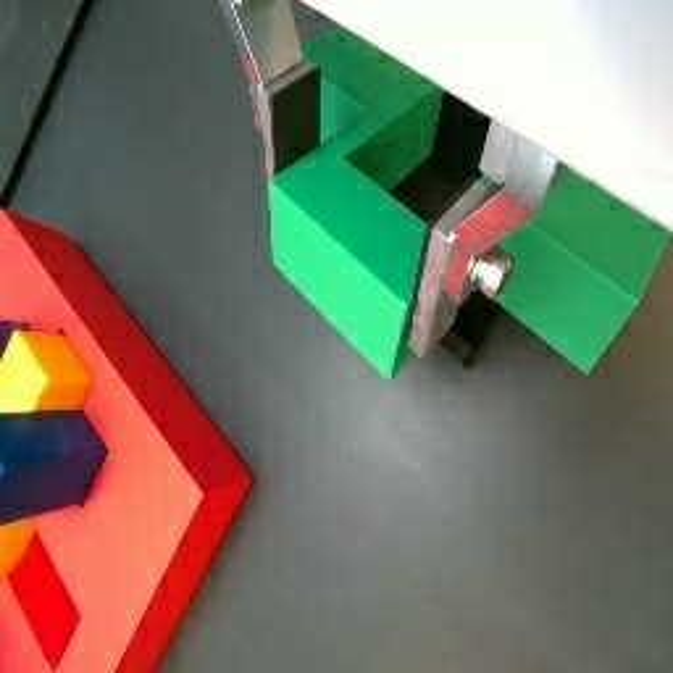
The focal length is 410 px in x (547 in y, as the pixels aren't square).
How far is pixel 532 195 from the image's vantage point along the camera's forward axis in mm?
96

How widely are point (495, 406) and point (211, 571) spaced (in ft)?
0.64

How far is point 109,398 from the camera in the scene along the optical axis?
24.3 centimetres

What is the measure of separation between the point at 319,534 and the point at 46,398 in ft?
0.55

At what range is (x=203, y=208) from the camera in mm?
296

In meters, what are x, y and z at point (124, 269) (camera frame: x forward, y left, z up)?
(0.319, 0.159, 0.041)

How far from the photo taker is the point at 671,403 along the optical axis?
0.621ft

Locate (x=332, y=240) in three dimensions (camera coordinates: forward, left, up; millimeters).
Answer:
(144, -1, 26)

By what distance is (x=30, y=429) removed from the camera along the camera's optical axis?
0.21 m

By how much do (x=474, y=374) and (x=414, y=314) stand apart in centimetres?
10.2

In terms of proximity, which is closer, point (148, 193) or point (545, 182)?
point (545, 182)

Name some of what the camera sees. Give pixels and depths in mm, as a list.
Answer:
- board (138,500): 229 mm

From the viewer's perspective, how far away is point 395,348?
0.14 metres

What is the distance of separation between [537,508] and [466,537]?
0.04 meters

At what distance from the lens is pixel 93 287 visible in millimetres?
300

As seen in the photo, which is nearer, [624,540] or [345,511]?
[624,540]

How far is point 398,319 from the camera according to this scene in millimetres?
134

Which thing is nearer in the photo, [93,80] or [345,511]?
[345,511]
